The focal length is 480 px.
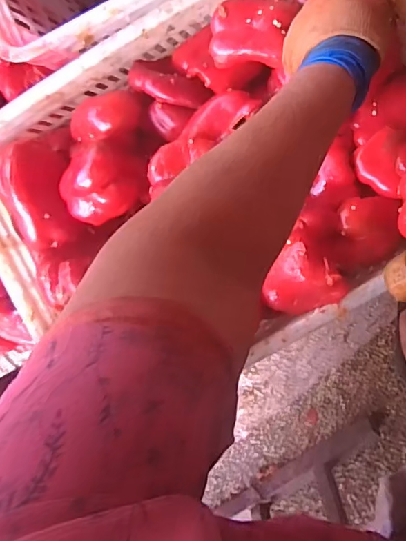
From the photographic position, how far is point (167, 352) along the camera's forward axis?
0.226 meters

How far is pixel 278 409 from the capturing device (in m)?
0.813

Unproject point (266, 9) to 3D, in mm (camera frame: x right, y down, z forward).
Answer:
(62, -264, 444)

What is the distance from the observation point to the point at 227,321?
272 mm

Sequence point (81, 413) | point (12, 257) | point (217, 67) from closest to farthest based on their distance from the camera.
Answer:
point (81, 413), point (217, 67), point (12, 257)

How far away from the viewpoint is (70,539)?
174 millimetres

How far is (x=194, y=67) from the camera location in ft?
1.653

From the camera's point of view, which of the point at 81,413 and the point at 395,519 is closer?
the point at 81,413

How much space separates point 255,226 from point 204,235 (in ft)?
0.117

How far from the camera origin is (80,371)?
0.722 ft

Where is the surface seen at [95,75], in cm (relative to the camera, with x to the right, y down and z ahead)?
(-11.3, -21.6, 53.3)

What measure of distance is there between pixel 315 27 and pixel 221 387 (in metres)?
0.301

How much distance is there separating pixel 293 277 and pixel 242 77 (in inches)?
8.75

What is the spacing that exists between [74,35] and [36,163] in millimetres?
139

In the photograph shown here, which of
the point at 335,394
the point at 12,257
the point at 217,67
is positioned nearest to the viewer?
the point at 217,67

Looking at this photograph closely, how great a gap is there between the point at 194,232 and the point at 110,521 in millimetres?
133

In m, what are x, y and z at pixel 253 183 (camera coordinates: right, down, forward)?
(0.032, -0.054, 0.287)

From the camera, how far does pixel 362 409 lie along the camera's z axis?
2.521ft

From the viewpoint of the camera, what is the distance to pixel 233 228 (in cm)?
27.9

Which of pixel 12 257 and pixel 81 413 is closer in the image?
pixel 81 413

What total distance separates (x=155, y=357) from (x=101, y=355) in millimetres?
22

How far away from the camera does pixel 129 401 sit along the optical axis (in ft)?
0.691
